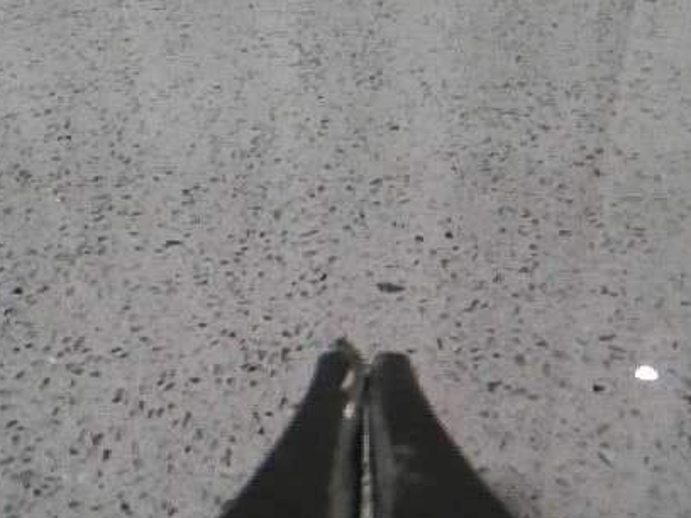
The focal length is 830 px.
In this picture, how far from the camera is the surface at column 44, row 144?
~23.7 cm
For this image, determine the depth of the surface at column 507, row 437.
~16.0 cm
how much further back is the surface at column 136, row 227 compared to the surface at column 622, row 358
~3.6 cm
